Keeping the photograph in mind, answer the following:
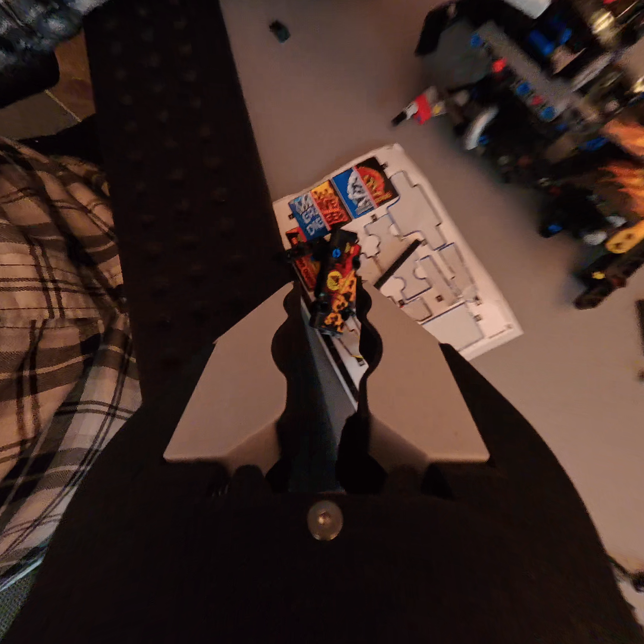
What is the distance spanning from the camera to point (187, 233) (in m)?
0.178

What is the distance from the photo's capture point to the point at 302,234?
194mm

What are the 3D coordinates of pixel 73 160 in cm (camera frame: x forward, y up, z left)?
(30.4, 16.4, 25.1)

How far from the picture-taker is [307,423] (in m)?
0.161

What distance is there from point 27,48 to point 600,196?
0.395m

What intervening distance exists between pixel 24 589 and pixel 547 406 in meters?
0.429

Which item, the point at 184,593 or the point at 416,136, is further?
the point at 416,136

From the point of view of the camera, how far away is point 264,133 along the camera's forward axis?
0.676ft

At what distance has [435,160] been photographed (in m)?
0.192

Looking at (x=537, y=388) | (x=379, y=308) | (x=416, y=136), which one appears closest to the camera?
(x=379, y=308)

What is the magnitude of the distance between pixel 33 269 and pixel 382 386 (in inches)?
7.37

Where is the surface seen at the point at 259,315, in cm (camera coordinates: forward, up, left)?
(10.7, 0.3, 2.2)

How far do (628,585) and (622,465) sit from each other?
5.7 cm

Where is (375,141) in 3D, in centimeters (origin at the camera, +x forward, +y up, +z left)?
(19.8, 12.2, -3.6)

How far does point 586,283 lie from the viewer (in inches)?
6.72

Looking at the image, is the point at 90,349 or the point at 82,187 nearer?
the point at 90,349

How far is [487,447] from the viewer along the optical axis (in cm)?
6.5

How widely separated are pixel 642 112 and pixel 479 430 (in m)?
0.156

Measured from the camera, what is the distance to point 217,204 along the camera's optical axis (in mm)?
179

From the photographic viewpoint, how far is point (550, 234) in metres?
0.173

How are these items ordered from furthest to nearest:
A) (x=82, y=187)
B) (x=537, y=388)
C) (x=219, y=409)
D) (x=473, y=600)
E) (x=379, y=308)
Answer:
(x=82, y=187)
(x=537, y=388)
(x=379, y=308)
(x=219, y=409)
(x=473, y=600)

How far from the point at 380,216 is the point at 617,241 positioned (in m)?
0.118
